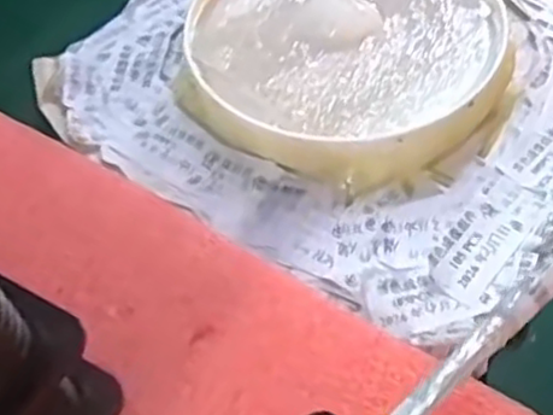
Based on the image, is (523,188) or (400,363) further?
(523,188)

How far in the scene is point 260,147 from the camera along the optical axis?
26.3 centimetres

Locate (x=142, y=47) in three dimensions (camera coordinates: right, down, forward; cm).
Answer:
(-5.2, -6.3, 31.1)

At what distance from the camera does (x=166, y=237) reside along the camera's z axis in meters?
0.24

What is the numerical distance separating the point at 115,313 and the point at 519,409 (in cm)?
11.6

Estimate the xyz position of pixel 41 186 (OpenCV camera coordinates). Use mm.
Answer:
(-73, -8, 262)

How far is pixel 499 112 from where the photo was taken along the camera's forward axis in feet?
0.89

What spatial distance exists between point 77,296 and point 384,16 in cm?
14.8

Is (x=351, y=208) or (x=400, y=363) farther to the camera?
(x=351, y=208)

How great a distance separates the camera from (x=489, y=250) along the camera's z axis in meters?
0.24

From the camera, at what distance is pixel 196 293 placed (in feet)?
0.77

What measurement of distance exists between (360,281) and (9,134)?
0.425ft

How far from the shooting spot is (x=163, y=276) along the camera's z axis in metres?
0.24

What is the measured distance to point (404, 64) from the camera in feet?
0.90

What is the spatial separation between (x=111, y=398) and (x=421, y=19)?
0.561 feet

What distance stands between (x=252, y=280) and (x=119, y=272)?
39 millimetres

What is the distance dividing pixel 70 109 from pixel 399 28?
4.88 inches

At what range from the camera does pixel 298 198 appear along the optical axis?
10.19 inches

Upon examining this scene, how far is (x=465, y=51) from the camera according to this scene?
0.28m

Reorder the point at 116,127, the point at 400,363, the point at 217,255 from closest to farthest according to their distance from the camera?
the point at 400,363 → the point at 217,255 → the point at 116,127

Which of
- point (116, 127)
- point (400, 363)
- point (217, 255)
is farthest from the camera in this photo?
point (116, 127)

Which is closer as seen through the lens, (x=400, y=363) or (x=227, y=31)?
(x=400, y=363)

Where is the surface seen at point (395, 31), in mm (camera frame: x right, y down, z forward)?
(45, -67, 286)
